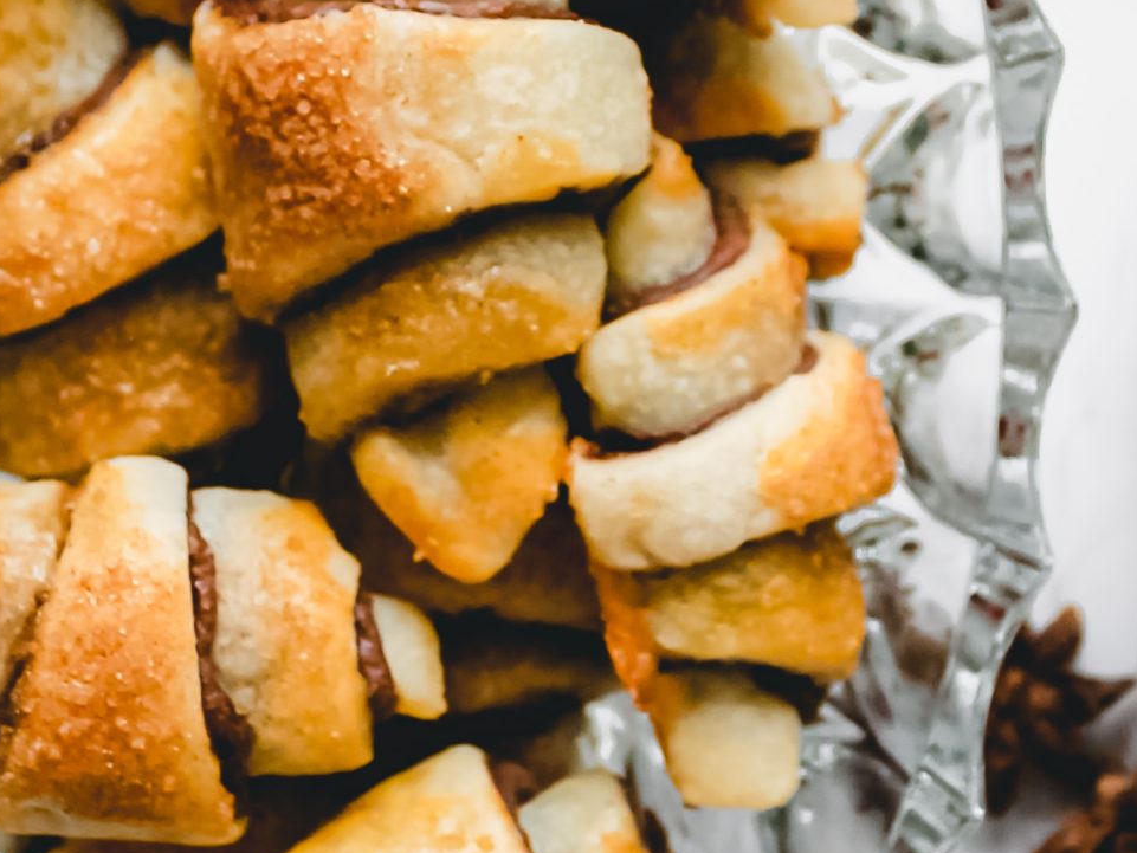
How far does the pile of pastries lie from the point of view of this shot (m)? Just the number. 0.337
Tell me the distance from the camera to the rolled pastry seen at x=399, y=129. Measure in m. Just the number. 0.335
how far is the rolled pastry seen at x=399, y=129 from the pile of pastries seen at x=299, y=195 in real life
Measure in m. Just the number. 0.010
